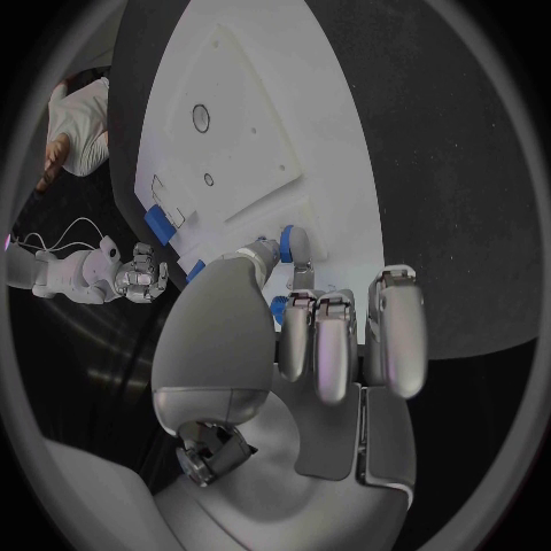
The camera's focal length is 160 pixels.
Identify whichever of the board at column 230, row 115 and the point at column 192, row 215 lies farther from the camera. The point at column 192, row 215 is the farther one.
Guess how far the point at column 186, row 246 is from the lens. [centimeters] It's roughly 27.0 cm from the lens.
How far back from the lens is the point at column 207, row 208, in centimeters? It's 17.8 cm away.
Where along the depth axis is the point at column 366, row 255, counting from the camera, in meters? 0.130 m from the camera.
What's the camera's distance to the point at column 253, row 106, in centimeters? About 8.1 cm from the camera.
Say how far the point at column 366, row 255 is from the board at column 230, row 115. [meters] Roughly 0.150 m.
